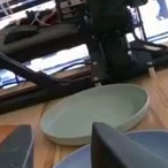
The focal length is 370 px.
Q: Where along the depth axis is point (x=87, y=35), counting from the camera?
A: about 78.6 centimeters
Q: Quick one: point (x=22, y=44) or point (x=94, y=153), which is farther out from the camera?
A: point (x=22, y=44)
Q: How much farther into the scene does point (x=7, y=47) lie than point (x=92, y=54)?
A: about 30.8 centimeters
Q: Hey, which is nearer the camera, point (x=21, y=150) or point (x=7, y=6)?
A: point (x=21, y=150)
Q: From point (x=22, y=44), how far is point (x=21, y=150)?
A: about 108.8 centimeters
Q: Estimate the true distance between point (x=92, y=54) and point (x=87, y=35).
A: about 7.2 centimeters
